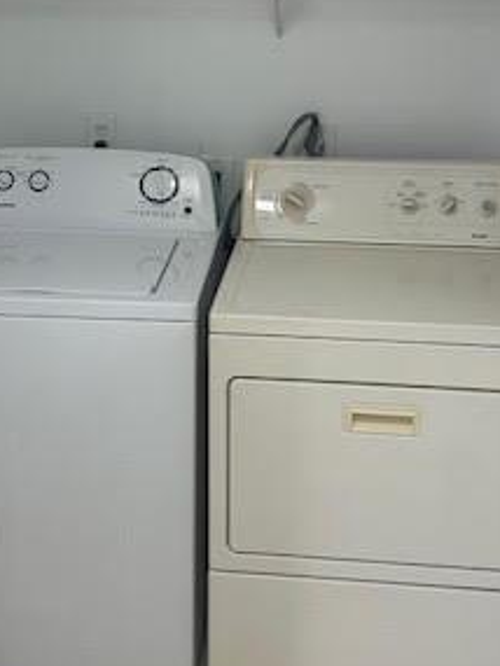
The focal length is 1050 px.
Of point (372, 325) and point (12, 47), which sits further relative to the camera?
point (12, 47)

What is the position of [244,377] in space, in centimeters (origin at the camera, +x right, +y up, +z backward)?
(-1, -8, -196)

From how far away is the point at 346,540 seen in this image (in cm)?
206

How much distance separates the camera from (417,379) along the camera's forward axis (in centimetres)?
192

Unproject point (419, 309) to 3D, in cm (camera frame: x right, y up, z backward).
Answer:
(31, 5, -196)

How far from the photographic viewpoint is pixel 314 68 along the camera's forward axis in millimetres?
2523

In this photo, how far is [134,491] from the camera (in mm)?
2104

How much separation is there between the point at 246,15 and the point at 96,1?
1.22 feet

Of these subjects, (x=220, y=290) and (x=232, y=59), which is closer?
(x=220, y=290)

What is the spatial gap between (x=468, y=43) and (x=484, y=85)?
4.4 inches

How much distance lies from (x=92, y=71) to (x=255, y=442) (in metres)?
1.11

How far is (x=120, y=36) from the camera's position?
2.53 meters

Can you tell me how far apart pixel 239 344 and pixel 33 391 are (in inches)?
16.6

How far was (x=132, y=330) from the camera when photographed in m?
1.99

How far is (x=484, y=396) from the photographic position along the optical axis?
1916 millimetres

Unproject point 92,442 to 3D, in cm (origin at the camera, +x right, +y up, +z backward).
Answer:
(-31, -21, -207)

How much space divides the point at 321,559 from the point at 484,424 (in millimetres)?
420

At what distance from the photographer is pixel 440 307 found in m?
1.97

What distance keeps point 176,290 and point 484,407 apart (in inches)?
24.2

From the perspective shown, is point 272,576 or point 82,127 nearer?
point 272,576

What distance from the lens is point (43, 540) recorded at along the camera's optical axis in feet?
7.09
